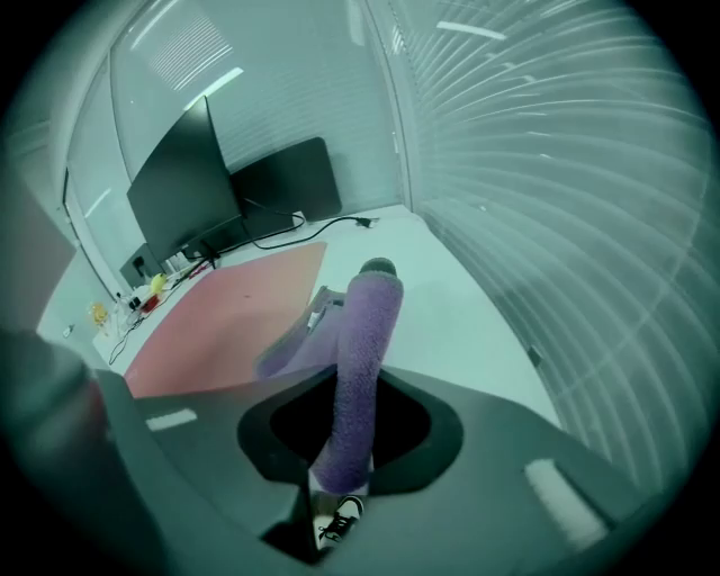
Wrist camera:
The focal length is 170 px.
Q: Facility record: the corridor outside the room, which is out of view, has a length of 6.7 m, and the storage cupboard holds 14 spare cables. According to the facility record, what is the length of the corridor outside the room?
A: The corridor outside the room is recorded as being 6.7 m long.
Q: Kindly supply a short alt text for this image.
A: Fisheye view from a gripper over an office desk with monitors, a mat and a fuzzy elongated object.
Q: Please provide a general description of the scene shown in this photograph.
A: The wide-angle photograph shows a white desk beside glass partitions and window blinds, with dark monitors, cables and assorted small items towards the back. A reddish mat covers part of the desk, and a fuzzy purple object stands out in the foreground near the dark parts of the gripper. A black and white shoe is visible at the bottom.
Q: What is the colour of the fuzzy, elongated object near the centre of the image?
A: Purple
Q: What distance is there between the surface at (x=372, y=204) and the surface at (x=467, y=318)?
A: Around 52 cm, point to point.
Q: Less than 5 cm between the lens and the cloth @ (x=362, y=359)? Reply YES or NO.
A: NO
